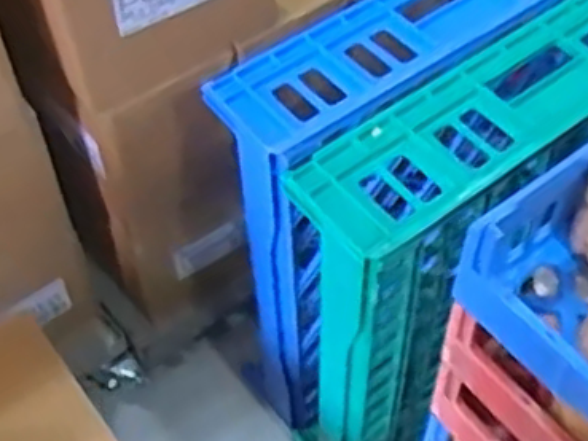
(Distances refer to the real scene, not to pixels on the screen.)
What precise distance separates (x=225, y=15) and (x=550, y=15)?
0.409 m

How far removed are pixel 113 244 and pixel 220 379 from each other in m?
0.368

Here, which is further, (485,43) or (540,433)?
(485,43)

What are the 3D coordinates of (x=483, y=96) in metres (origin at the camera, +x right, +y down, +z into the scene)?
(0.226, -0.148, 1.118)

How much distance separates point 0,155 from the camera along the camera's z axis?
1180mm

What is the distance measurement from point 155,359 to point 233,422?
17.4 cm

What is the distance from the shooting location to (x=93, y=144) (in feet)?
4.099

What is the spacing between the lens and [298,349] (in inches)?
56.14

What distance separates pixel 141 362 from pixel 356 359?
0.590 meters

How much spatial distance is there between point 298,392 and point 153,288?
29.1 cm

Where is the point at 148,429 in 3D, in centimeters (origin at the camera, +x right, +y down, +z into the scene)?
(-25.2, 36.2, 167.5)

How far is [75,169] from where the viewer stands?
127.3 cm

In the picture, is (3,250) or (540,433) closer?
(540,433)

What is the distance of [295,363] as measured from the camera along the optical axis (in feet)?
4.792

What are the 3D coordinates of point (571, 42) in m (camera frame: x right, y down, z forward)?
(0.336, -0.216, 1.133)

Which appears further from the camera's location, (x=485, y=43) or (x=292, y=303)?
(x=292, y=303)

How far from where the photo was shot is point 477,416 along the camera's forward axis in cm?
117.9

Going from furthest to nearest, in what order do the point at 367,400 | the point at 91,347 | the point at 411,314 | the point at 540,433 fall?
the point at 91,347 → the point at 367,400 → the point at 411,314 → the point at 540,433

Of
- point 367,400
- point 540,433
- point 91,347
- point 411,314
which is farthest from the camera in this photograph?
point 91,347

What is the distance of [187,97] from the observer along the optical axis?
4.068ft

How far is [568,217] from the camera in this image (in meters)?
1.010

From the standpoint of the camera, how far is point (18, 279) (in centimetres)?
135.4

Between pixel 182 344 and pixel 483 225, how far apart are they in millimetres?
853
